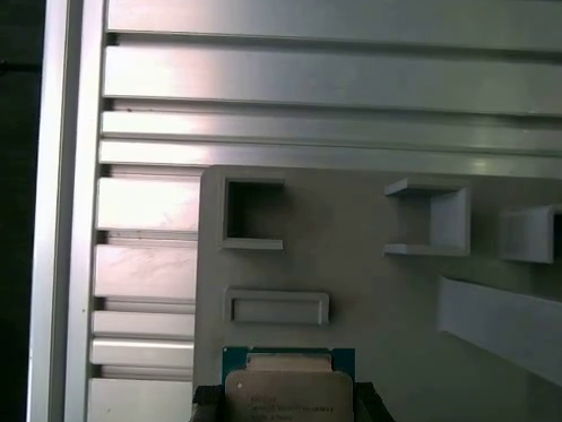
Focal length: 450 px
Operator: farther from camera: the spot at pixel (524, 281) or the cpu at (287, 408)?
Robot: The spot at pixel (524, 281).
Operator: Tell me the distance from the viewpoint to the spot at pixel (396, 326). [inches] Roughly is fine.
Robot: Approximately 10 inches.
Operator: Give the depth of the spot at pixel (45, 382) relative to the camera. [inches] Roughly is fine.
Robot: Approximately 10 inches.
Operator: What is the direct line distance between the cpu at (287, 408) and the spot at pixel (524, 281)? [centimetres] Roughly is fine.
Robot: Approximately 19 centimetres.
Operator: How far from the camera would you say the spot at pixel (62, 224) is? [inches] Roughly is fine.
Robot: Approximately 10 inches.
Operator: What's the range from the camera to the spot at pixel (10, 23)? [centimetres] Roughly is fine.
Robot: Approximately 112 centimetres.
